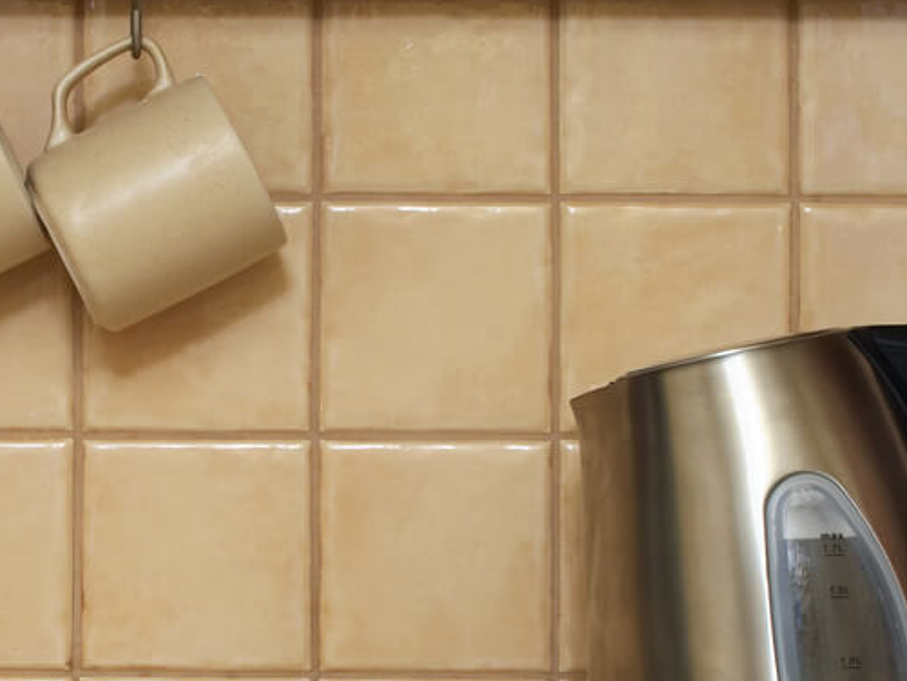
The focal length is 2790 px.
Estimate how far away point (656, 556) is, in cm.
110.2
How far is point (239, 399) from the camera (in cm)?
123.5
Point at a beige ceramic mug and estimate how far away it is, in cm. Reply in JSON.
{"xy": [149, 194], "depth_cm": 117.0}
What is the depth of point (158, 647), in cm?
122.8
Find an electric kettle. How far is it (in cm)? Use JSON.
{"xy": [822, 642], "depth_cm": 107.2}
